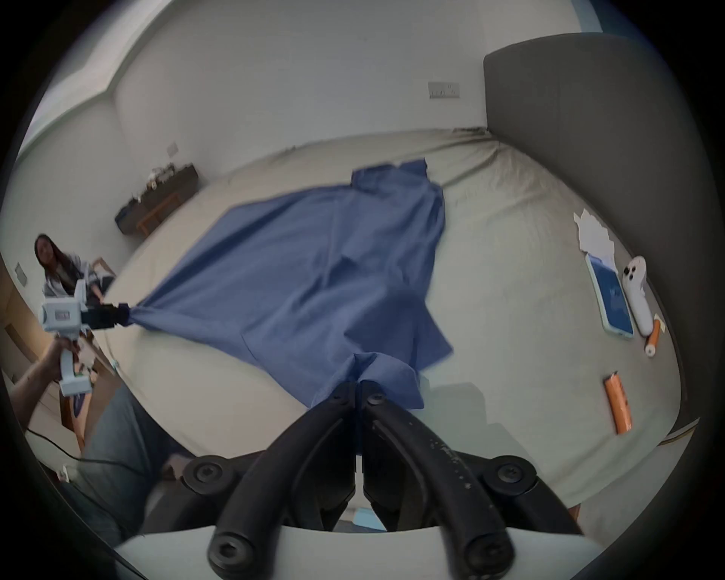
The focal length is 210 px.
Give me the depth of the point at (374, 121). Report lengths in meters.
about 1.019 m
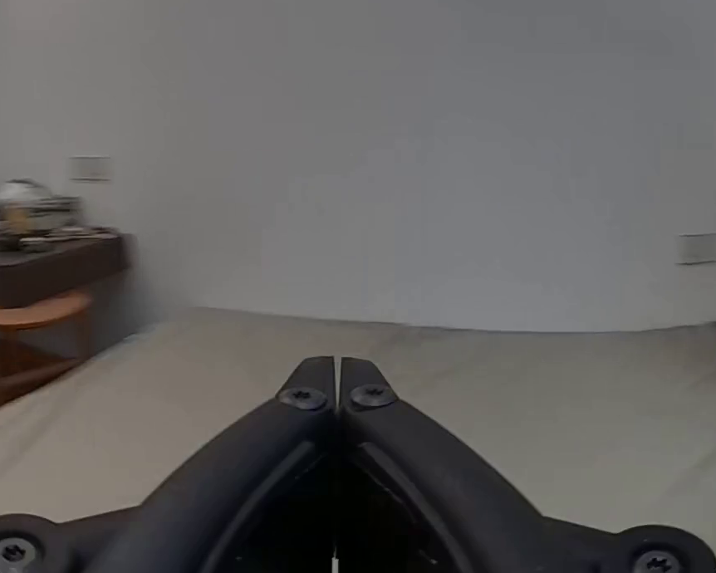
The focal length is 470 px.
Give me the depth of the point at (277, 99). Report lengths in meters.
about 1.400 m
